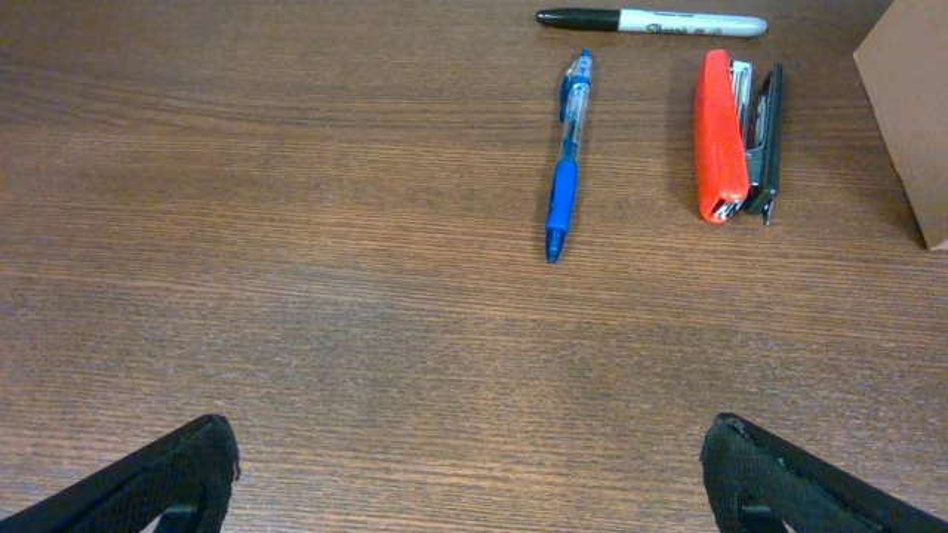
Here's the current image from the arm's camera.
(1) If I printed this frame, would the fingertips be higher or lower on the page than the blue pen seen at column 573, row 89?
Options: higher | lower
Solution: lower
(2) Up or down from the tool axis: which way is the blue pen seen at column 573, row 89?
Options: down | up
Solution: up
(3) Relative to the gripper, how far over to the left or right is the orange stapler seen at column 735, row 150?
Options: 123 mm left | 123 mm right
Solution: 123 mm right
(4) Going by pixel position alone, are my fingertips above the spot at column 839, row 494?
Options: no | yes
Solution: yes
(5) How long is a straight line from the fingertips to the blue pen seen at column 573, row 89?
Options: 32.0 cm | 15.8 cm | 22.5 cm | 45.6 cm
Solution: 22.5 cm
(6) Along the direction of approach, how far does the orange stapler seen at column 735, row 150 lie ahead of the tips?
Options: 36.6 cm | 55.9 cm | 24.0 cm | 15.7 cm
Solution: 15.7 cm
